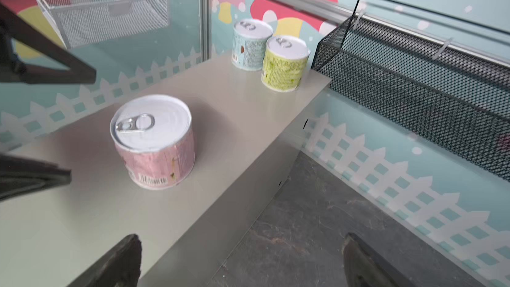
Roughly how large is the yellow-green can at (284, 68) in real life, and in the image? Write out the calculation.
Real size ≈ 9.5 cm
Edges: (280, 91), (290, 36)
Apparent size = √((290 − 280)² + (91 − 36)²) = 56 px
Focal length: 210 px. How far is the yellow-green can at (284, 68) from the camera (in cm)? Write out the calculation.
Depth = focal length × real size / apparent size = 210 × 9.5 / 56 = 35.6 cm
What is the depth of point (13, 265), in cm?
16.6
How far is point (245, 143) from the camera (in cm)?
27.9
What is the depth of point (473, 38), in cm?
38.4
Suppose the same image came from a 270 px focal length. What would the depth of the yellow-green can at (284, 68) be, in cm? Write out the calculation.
Depth = focal length × real size / apparent size = 270 × 9.5 / 56 = 45.8 cm
